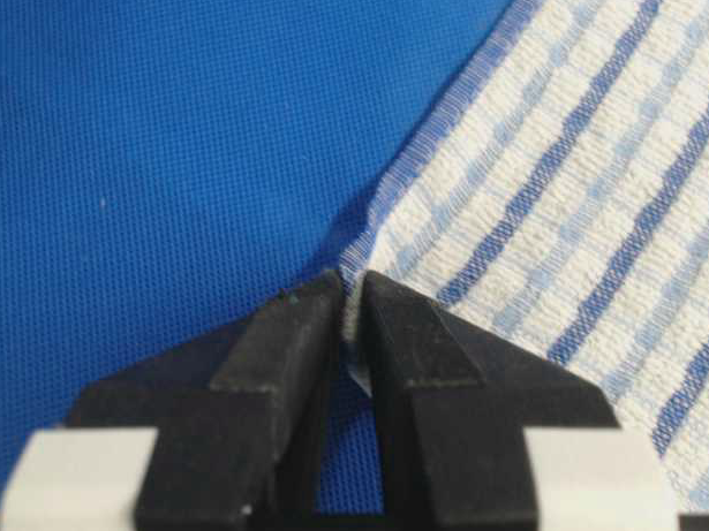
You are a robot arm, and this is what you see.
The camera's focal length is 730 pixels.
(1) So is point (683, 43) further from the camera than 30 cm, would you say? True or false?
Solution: false
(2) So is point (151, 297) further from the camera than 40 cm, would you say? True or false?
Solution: false
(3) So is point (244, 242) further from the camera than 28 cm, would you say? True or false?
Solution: false
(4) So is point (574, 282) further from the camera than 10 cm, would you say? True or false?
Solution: true
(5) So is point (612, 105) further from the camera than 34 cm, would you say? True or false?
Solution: false
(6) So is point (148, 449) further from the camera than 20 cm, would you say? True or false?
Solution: false
